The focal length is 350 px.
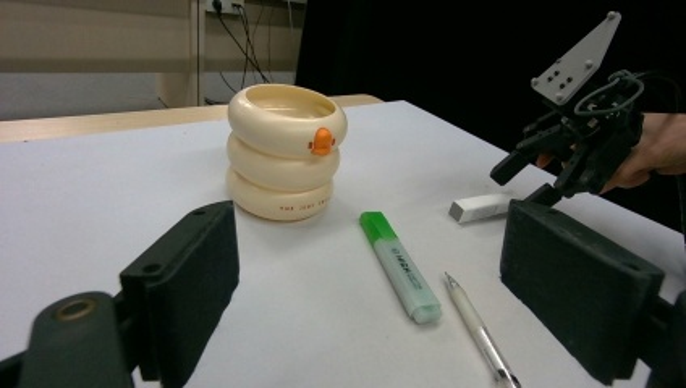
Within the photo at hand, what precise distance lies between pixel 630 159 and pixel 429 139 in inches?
11.41

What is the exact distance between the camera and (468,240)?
14.19 inches

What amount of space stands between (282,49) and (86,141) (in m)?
1.602

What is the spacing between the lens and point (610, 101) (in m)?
0.310

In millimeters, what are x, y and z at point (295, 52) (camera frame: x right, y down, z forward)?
(-254, -755, 1862)

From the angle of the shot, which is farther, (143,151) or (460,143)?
(460,143)

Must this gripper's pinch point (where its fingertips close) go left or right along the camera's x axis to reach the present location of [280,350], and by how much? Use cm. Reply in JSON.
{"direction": "left", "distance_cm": 4.8}

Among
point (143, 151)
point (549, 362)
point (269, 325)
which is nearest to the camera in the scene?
point (269, 325)

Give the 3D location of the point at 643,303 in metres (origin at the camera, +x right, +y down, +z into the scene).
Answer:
(0.055, 0.020, 0.064)

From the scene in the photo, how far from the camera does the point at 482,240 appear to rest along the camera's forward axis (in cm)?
36.6

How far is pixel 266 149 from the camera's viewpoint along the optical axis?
27.5 cm

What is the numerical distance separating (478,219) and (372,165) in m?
0.144

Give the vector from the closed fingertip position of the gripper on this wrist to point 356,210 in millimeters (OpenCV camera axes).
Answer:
(5, 10, 249)

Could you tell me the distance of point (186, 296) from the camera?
0.228 feet

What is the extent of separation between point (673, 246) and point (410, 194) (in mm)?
341

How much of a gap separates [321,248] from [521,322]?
173mm

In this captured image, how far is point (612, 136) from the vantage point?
30.9 cm

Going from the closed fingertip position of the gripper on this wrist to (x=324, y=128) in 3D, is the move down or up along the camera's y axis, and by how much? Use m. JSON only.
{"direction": "up", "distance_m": 0.059}

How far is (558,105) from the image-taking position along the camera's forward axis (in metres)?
0.328

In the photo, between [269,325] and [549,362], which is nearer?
[269,325]

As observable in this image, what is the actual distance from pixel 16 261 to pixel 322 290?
203 millimetres

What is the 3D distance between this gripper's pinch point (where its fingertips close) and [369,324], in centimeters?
15.9

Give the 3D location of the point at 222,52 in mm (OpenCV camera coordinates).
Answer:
(-568, -670, 1648)

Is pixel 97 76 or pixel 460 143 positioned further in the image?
pixel 97 76

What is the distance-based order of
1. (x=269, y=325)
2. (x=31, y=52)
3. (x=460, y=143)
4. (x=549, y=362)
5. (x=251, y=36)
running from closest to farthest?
1. (x=269, y=325)
2. (x=549, y=362)
3. (x=460, y=143)
4. (x=31, y=52)
5. (x=251, y=36)

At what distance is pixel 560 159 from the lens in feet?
1.232

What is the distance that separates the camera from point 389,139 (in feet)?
1.779
